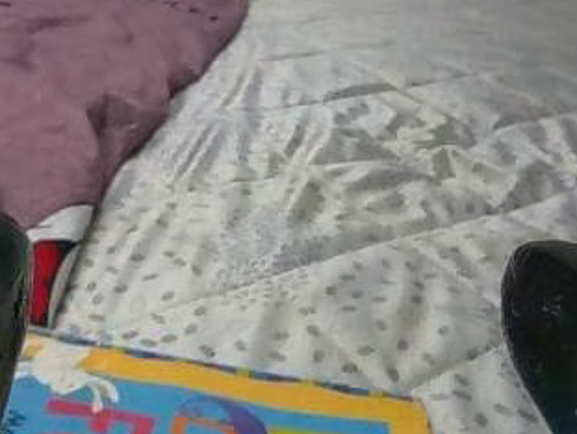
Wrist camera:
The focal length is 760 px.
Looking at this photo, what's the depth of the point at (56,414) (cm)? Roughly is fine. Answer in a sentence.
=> The point at (56,414) sits 29 centimetres from the camera.
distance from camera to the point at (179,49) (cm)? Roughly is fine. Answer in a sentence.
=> The distance from the camera to the point at (179,49) is 65 centimetres.
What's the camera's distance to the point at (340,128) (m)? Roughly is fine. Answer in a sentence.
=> Measured from the camera, the point at (340,128) is 0.59 metres away.
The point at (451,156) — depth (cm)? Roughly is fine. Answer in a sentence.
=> Relative to the camera, the point at (451,156) sits at a depth of 57 centimetres.
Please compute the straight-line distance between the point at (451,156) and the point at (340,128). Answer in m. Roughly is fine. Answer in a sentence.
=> A straight line from the point at (451,156) to the point at (340,128) would be 0.09 metres long.
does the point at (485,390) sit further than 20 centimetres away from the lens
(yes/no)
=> yes
